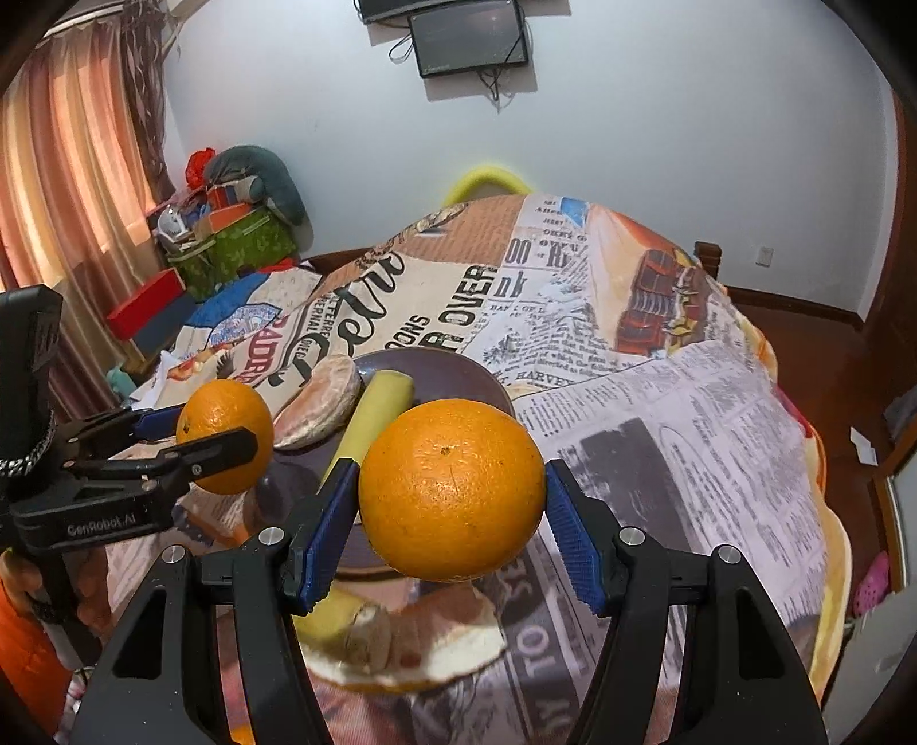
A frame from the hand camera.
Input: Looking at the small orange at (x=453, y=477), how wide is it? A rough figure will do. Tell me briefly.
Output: I'd put it at 0.06 metres.
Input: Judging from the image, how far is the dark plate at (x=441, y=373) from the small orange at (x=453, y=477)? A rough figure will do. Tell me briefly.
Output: I get 0.19 metres.
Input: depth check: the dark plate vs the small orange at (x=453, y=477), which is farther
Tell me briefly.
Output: The dark plate is more distant.
